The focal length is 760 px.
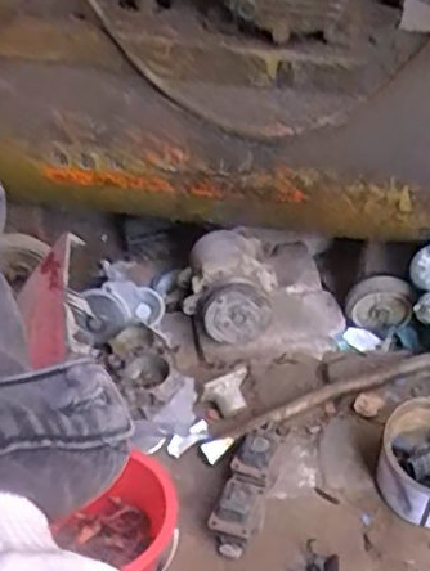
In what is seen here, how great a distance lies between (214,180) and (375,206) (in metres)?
0.220

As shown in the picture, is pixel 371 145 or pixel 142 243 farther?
pixel 142 243

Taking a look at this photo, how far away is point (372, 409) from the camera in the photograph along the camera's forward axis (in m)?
1.065

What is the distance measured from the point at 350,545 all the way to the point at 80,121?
2.113 feet

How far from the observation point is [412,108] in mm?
979

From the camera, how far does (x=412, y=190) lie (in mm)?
1035

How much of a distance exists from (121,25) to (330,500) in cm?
64.1

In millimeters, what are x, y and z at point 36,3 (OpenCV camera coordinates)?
(-209, -331, 993)

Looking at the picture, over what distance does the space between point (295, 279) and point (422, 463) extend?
0.419 metres

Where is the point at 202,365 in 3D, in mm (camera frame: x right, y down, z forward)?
(-18, 122, 1152)

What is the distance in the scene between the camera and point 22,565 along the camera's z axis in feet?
0.746

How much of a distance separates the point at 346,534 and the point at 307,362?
11.03 inches

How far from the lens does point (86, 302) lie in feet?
3.511

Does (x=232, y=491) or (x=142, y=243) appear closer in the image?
(x=232, y=491)

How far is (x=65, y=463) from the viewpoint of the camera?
12.18 inches

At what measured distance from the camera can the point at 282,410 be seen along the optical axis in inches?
40.82

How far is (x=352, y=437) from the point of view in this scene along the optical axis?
103.8cm

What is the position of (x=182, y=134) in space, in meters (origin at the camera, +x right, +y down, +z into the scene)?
(-0.039, -0.188, 1.015)

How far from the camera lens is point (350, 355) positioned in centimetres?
113.4

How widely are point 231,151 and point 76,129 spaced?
0.200 m
